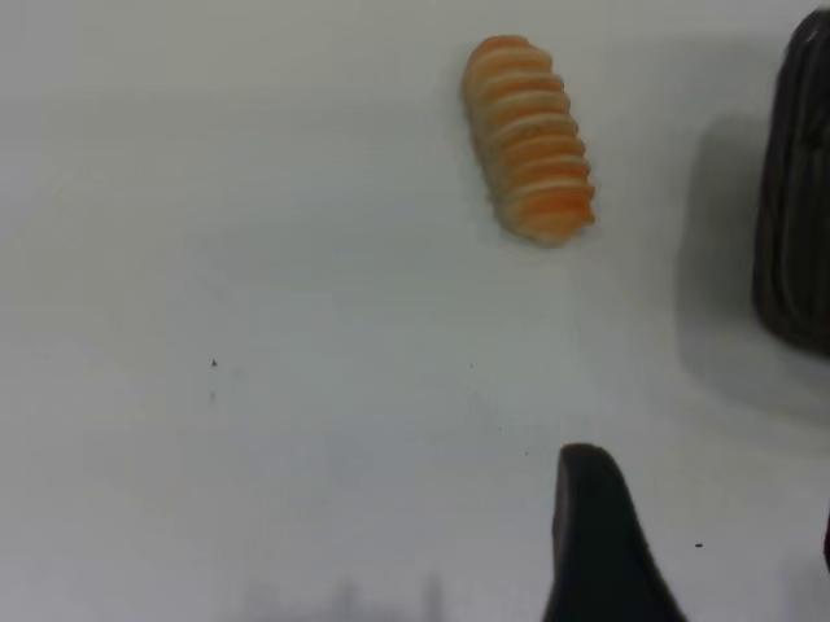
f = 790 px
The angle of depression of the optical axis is 69 deg.
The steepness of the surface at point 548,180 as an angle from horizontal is 3 deg.
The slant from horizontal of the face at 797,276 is 44 deg.
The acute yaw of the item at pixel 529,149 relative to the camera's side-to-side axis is 78 deg.
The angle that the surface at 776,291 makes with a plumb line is 10 deg.
